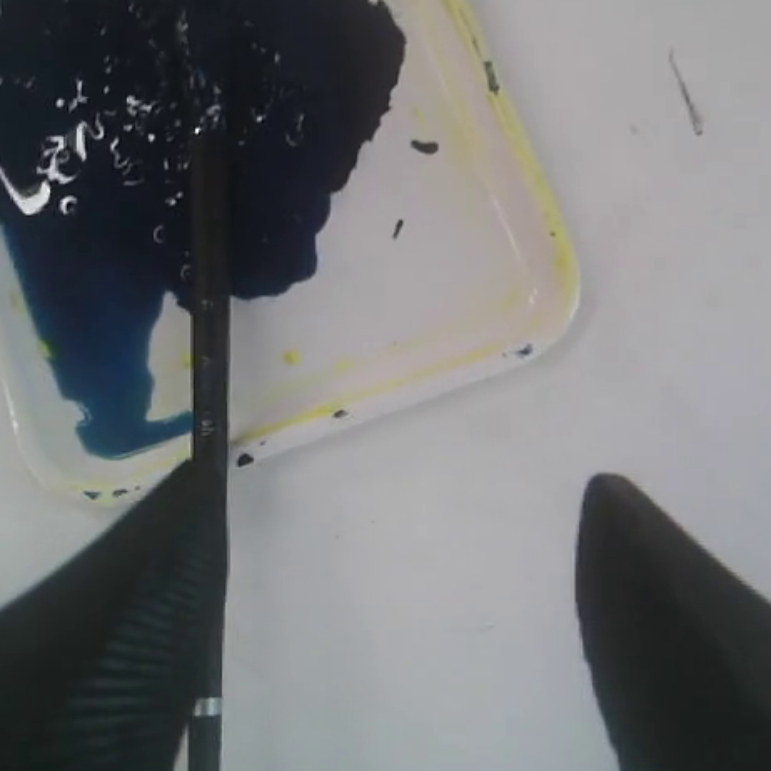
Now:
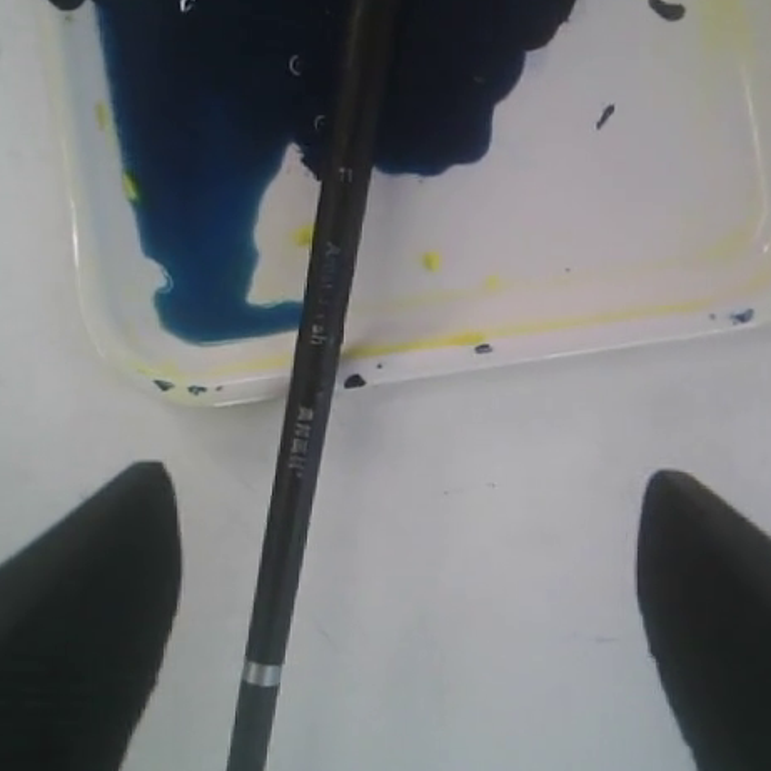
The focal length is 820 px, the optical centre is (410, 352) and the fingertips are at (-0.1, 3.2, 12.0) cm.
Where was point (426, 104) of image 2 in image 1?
[263, 243]
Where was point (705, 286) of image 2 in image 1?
[494, 334]
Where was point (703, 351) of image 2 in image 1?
[505, 383]
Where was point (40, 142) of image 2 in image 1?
out of view
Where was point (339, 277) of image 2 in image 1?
[217, 381]
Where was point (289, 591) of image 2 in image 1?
[217, 636]
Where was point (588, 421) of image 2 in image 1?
[434, 454]
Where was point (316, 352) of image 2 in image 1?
[208, 441]
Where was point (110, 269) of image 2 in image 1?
[38, 414]
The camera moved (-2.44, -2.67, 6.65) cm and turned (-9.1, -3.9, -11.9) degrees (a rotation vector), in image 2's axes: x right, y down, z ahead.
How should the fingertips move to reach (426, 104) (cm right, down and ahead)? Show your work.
In image 1: (263, 243)
Lens distortion: small
Corrected for the turn = (263, 243) rotated by (9.1, 3.9, 11.9) degrees = (355, 86)
Parallax in x = 355 - 426 = -71 px
Pixels from centre = 355 - 410 = -55 px
Depth = (focal length × move right - pixels from centre × move ahead) / parallax = (820 × (-2.44) - (-55) × 6.65) / (-71) = (-2000.8 - (-365.75)) / (-71) = -1635.05 / (-71) = 23.0 cm
Right of the camera = (x - centre x) × depth / focal length = (426 - 410) × 23.0 / 820 = 0.4 cm
Down from the camera = (y - centre y) × depth / focal length = (104 - 352) × 23.0 / 820 = -7.0 cm
Offset = (right, down, depth) - fingertips = (0.4, -7.0, 23.0) - (-0.1, 3.2, 12.0) = (0.5, -10.2, 11.0) cm
Is that point where the fingertips would close? no
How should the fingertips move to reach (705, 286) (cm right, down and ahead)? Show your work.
In image 1: (494, 334)
Lens distortion: small
Corrected for the turn = (494, 334) rotated by (9.1, 3.9, 11.9) degrees = (568, 226)
Parallax in x = 568 - 705 = -137 px
Pixels from centre = 568 - 410 = 158 px
Depth = (focal length × move right - pixels from centre × move ahead) / parallax = (820 × (-2.44) - 158 × 6.65) / (-137) = (-2000.8 - 1050.7) / (-137) = -3051.5 / (-137) = 22.3 cm
Right of the camera = (x - centre x) × depth / focal length = (705 - 410) × 22.3 / 820 = 8.0 cm
Down from the camera = (y - centre y) × depth / focal length = (286 - 352) × 22.3 / 820 = -1.8 cm
Offset = (right, down, depth) - fingertips = (8.0, -1.8, 22.3) - (-0.1, 3.2, 12.0) = (8.1, -5.0, 10.3) cm
Is that point where the fingertips would close? no
